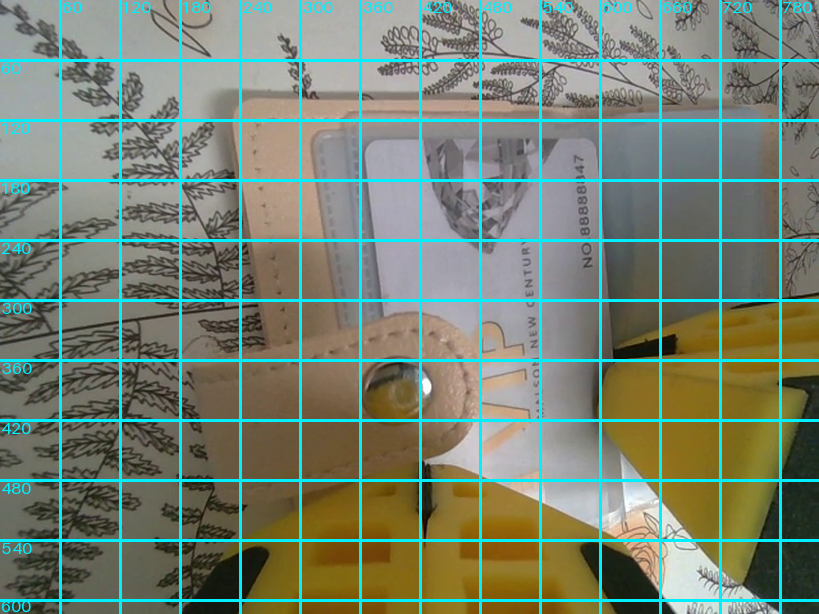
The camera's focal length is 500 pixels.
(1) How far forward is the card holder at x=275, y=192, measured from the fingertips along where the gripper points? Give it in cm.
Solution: 1.7
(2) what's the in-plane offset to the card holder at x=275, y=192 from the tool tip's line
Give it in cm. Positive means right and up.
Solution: (-2.6, +5.2)
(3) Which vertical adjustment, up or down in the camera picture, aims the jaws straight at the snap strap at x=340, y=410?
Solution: up
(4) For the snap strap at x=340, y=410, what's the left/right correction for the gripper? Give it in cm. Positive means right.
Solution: -1.2
